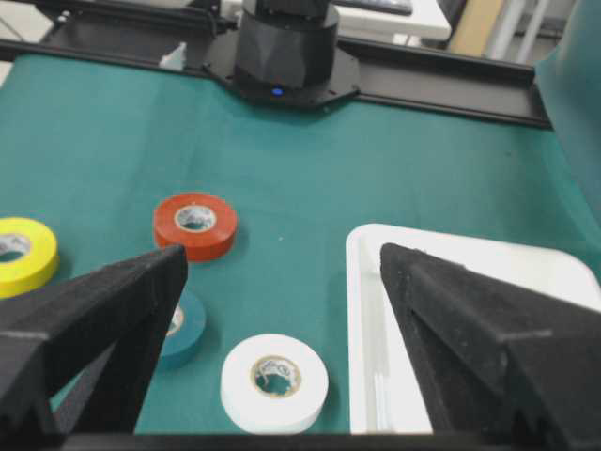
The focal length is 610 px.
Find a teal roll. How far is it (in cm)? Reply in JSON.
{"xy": [186, 328], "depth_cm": 44.0}
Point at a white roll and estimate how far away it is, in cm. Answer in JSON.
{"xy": [274, 378], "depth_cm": 43.0}
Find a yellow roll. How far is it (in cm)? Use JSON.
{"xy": [25, 237], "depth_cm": 48.5}
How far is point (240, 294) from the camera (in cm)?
49.5
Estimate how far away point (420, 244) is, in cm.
52.6
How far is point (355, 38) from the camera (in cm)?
86.2
